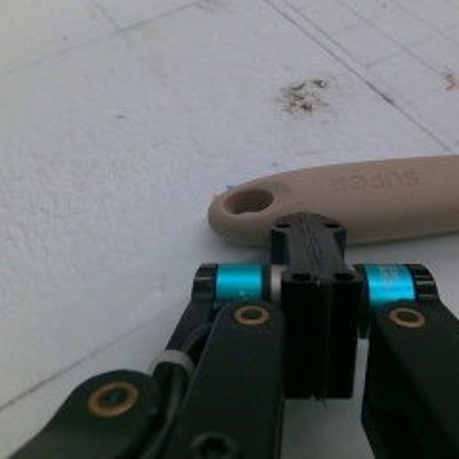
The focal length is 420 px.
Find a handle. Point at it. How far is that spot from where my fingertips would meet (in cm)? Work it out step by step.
Where the fingertips would meet: at (299, 256), depth ≈ 11.4 cm
Handle: at (414, 196), depth ≈ 9.6 cm
Ahead = object depth − fingertip depth = 9.6 − 11.4 = -1.8 cm
Right of the fingertips ≈ 2.5 cm
Down from the fingertips ≈ -1.5 cm
Distance = √(ahead² + right² + down²) = √((-1.8)² + 2.5² + (-1.5)²) = 3.4 cm
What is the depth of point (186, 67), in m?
0.162
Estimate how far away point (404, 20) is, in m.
0.176
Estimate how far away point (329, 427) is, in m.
0.092
